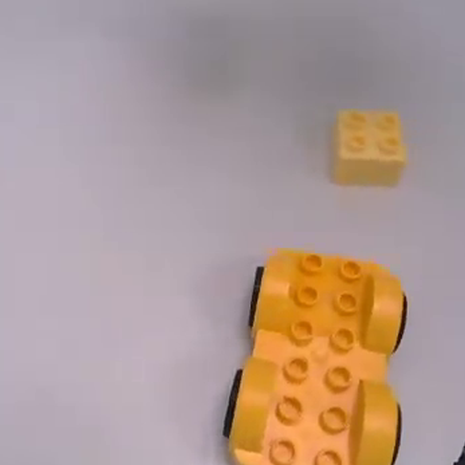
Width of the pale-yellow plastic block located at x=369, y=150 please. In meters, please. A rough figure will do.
A grasp on the pale-yellow plastic block located at x=369, y=150 requires a jaw opening of about 0.03m.
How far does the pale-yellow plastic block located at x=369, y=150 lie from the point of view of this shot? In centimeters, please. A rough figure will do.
From where the picture was taken, the pale-yellow plastic block located at x=369, y=150 is about 26cm away.
